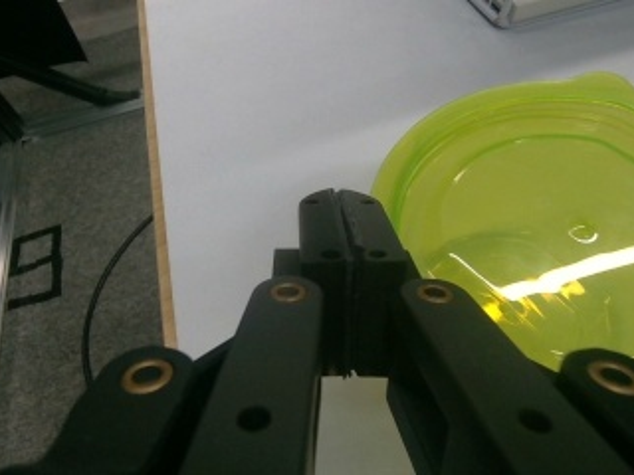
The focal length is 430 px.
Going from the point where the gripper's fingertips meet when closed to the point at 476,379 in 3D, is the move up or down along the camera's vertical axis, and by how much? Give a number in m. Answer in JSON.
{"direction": "down", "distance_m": 0.017}

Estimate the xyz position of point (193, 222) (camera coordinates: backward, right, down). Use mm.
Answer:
(-194, -56, -7)

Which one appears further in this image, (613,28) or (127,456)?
(613,28)

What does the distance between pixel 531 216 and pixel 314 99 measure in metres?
0.12

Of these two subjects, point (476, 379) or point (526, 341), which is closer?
point (476, 379)

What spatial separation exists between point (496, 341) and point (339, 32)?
240 mm

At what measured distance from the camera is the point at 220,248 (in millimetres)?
185

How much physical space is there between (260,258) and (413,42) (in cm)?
16.2

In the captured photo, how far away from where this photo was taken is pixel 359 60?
246 mm

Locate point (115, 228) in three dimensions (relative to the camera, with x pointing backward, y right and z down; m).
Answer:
(-1.077, -0.511, -0.023)

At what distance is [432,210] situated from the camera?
17.5cm

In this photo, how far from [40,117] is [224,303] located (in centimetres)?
148.2

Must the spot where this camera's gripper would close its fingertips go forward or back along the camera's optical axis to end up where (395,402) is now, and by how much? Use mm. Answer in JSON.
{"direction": "back", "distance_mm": 28}

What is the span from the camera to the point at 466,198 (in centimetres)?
17.8

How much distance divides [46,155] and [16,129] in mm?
118

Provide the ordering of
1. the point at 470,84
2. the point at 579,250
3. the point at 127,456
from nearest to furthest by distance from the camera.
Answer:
the point at 127,456
the point at 579,250
the point at 470,84

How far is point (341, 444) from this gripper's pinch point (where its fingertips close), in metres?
0.07

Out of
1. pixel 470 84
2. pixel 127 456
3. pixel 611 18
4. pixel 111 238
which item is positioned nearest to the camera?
pixel 127 456

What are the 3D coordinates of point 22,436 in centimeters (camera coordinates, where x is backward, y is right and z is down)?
(-83.0, -58.3, 39.4)

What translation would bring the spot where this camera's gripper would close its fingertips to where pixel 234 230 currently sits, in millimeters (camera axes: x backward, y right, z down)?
(-77, -44, -5)

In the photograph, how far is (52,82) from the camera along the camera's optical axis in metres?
1.17

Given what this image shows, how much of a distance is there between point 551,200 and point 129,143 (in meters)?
1.26

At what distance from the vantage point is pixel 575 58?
0.769 feet

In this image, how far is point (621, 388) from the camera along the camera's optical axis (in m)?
0.06

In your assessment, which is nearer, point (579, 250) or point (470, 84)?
point (579, 250)

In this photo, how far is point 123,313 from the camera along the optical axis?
3.115 feet

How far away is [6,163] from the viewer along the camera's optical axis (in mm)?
1224
